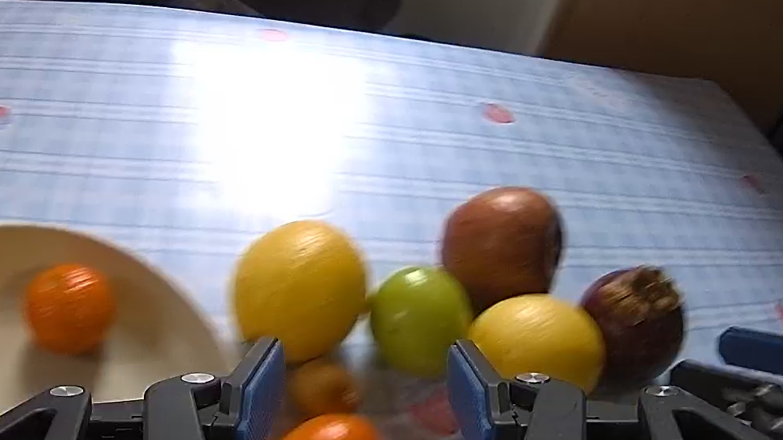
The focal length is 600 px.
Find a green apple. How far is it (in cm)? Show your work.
Location: (419, 319)
Endpoints: (387, 367), (445, 270)
Size in the image = √((445 − 387)² + (367 − 270)²) = 113 px
Physical size ≈ 4.9 cm
Depth = focal length × physical size ÷ size in the image = 600 × 4.9 ÷ 113 = 26.0 cm
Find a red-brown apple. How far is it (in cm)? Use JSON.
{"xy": [501, 233], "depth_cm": 27.5}
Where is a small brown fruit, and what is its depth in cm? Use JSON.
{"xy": [323, 386], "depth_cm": 23.1}
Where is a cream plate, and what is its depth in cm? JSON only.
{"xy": [0, 389], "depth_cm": 21.0}
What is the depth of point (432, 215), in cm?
35.4
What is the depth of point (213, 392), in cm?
10.5
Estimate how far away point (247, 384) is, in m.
0.112
